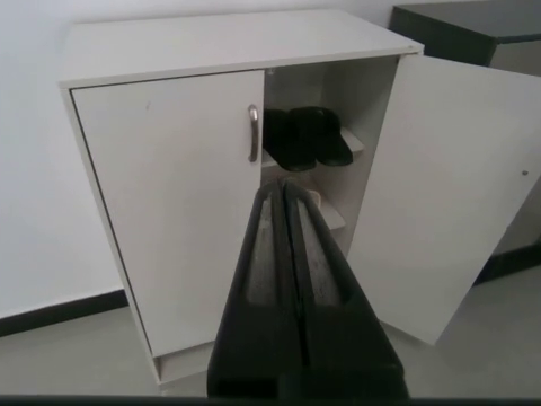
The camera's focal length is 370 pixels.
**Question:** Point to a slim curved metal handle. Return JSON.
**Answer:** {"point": [254, 133]}

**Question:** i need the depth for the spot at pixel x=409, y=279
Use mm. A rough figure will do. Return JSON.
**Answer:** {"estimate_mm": 731}

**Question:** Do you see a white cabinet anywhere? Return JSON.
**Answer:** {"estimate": true}

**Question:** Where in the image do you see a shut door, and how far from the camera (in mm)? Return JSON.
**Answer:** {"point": [169, 203], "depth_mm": 506}

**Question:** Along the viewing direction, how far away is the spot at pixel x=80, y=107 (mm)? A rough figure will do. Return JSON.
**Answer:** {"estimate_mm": 381}

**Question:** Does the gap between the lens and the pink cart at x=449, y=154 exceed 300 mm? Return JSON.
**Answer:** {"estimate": null}

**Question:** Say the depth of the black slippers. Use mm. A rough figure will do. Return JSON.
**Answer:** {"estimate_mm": 671}

